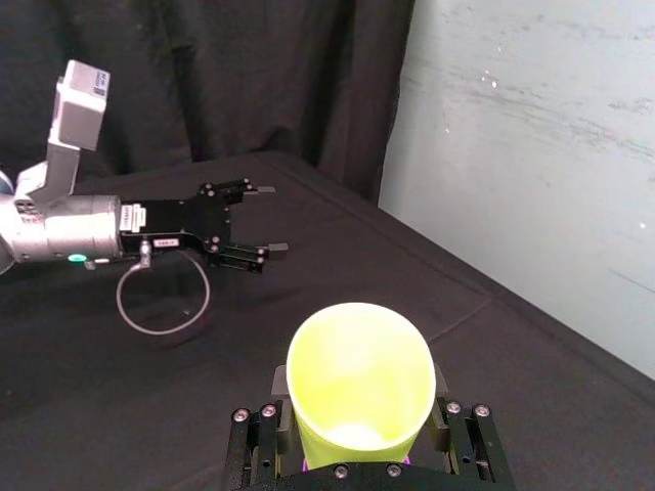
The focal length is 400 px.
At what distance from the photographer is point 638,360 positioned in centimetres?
65.7

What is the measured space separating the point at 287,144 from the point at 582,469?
0.746m

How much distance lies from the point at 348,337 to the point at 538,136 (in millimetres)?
671

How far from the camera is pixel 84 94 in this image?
0.249 metres

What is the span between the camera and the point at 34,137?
0.669 metres

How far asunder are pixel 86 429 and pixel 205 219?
202 millimetres

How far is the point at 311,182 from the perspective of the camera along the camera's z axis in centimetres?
75.6

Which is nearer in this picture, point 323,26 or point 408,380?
point 408,380

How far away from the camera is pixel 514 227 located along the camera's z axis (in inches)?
30.77

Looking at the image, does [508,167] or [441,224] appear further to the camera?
[441,224]

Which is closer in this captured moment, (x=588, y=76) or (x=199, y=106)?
(x=588, y=76)

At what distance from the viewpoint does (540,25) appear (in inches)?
25.24

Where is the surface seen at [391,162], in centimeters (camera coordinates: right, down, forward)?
(15.2, -22.8, 101.9)

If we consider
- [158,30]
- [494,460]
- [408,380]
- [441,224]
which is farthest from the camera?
[441,224]

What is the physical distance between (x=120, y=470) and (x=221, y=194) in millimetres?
251

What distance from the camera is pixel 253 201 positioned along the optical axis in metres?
0.679

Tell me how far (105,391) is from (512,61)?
76.9 cm

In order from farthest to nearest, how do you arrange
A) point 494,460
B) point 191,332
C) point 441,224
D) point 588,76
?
point 441,224, point 588,76, point 191,332, point 494,460

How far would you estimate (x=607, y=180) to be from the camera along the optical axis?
2.043ft

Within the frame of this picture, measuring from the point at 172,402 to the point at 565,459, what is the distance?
33.8 centimetres

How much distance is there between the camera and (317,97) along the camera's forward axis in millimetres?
840

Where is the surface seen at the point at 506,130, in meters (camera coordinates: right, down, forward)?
(0.323, -0.225, 0.740)

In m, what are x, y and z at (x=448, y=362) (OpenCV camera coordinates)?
(0.120, 0.113, 0.411)
